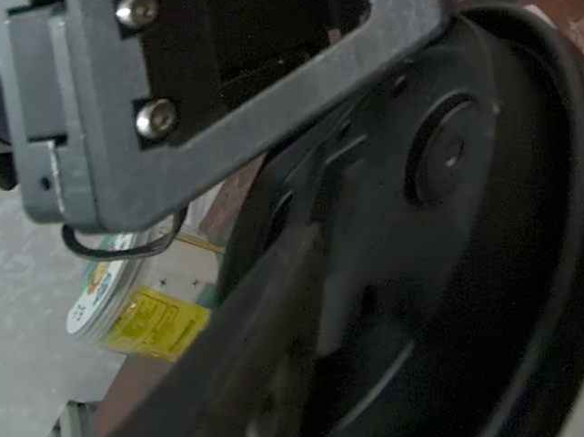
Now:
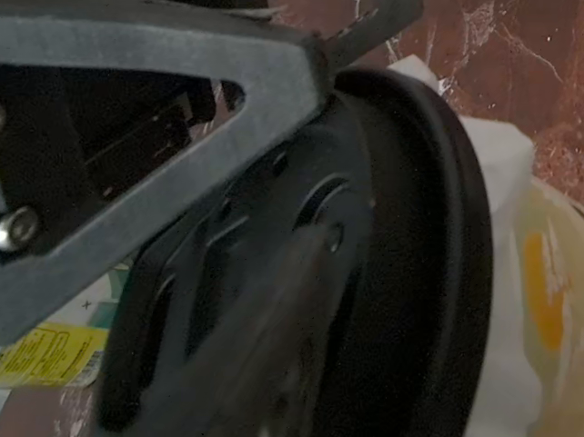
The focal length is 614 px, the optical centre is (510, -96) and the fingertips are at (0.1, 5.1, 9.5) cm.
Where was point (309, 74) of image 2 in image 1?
out of view
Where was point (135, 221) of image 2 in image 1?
[260, 125]
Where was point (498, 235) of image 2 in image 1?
out of view
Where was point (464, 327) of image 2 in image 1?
out of view
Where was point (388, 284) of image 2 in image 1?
[510, 200]
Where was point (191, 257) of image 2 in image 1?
[309, 176]
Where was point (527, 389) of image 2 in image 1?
out of view
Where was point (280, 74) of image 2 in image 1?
out of view
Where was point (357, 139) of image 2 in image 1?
[481, 55]
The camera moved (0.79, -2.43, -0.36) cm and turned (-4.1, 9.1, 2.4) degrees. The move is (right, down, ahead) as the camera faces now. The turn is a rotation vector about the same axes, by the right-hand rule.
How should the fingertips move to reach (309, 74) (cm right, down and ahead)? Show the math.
Match in image 1: out of view, so can't triangulate
Depth by eye ≈ 12.2 cm
Right of the camera ≈ -4.0 cm
Down from the camera ≈ 3.1 cm
From the fingertips = (right, down, depth) - fingertips = (-4.0, 3.1, 12.2) - (0.1, 5.1, 9.5) = (-4.1, -2.0, 2.7) cm
Between the fingers? no
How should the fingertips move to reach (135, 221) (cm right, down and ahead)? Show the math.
Match in image 1: (260, 125)
Lens distortion: small
Corrected for the turn = (260, 125) rotated by (4.1, -9.1, -2.4) degrees = (155, 105)
Disparity in y = 105 - 221 = -116 px
Pixels from centre = 105 - (-96) = 201 px
Depth = (focal length × move down - pixels from centre × move ahead) / disparity = (614 × (-2.43) - 201 × (-0.36)) / (-116) = (-1492.02 - (-72.36)) / (-116) = -1419.66 / (-116) = 12.2 cm
Right of the camera ≈ -7.5 cm
Down from the camera ≈ 5.9 cm
From the fingertips = (right, down, depth) - fingertips = (-7.5, 5.9, 12.2) - (0.1, 5.1, 9.5) = (-7.6, 0.8, 2.7) cm
Between the fingers? no
